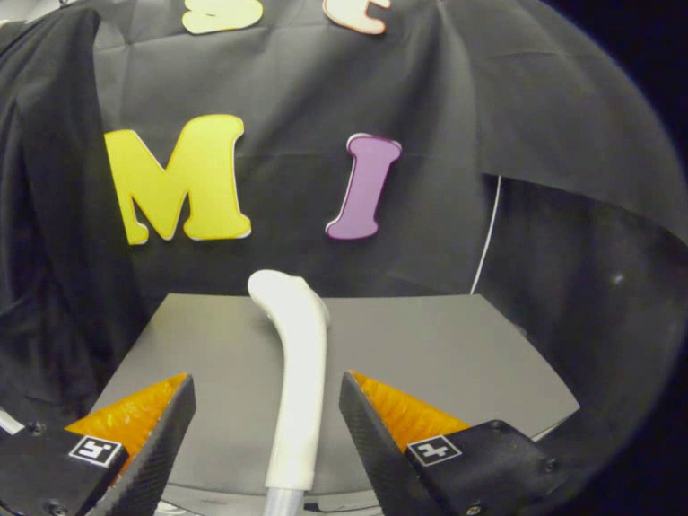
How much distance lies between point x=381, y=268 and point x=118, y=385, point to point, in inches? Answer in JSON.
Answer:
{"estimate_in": 26.3}
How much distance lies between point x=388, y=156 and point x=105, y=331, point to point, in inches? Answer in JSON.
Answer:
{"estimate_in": 26.1}
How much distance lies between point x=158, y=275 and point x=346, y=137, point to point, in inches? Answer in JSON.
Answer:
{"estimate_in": 23.3}
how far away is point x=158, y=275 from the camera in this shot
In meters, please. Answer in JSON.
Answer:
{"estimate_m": 0.606}
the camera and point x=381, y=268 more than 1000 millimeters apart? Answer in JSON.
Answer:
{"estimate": false}
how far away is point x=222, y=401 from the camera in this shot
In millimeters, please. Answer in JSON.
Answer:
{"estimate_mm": 205}
